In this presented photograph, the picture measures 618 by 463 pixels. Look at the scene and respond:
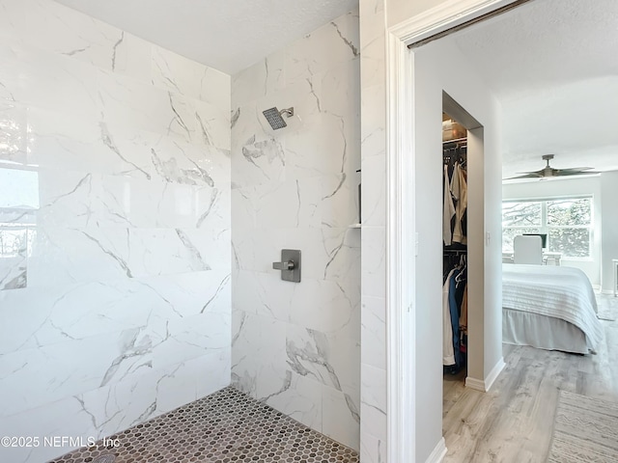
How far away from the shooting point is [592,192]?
22.7ft

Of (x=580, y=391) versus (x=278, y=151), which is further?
(x=580, y=391)

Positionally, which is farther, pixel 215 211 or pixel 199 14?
pixel 215 211

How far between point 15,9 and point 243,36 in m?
1.06

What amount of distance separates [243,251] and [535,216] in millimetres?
7996

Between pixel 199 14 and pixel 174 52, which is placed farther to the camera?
pixel 174 52

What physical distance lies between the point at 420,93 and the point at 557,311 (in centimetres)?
308

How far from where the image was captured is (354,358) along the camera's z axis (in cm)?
170

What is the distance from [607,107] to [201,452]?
4.35 metres

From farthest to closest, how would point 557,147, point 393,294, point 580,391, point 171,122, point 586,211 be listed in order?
1. point 586,211
2. point 557,147
3. point 580,391
4. point 171,122
5. point 393,294

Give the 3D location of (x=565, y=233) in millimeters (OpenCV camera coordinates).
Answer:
(5780, 54, 7355)

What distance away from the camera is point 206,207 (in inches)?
88.9

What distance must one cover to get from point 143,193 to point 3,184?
0.61 metres

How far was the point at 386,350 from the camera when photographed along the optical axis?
1340mm

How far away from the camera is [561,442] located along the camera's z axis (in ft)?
6.24

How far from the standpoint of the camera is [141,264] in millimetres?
1928

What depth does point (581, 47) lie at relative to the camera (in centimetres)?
203

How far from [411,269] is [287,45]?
156cm

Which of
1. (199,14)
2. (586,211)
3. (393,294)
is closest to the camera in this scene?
(393,294)

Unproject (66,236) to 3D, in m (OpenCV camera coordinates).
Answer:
(-1.23, 0.03, 1.65)

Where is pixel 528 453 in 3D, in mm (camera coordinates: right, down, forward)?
(1213, 1229, 1801)

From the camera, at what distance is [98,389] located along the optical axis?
1.75m

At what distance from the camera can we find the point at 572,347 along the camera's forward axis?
331cm
